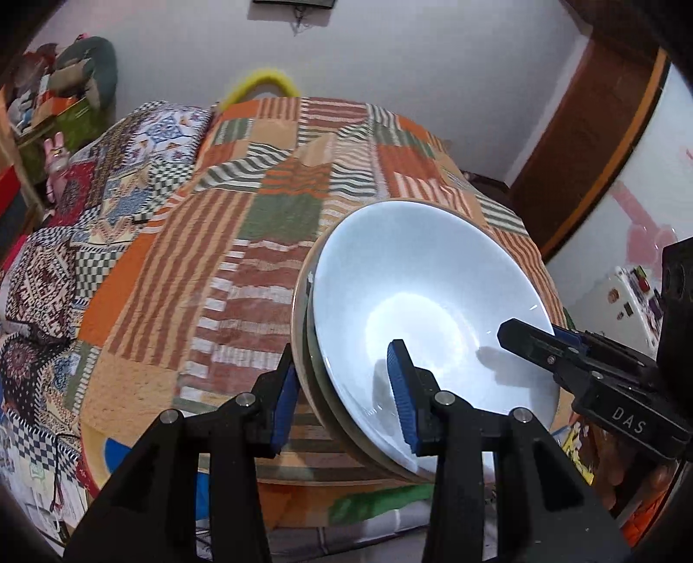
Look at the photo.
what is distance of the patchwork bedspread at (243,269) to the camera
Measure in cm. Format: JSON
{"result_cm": 27.8}
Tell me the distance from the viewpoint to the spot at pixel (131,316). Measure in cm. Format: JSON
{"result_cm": 22.3}
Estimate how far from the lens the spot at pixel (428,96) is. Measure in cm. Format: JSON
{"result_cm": 131.9}
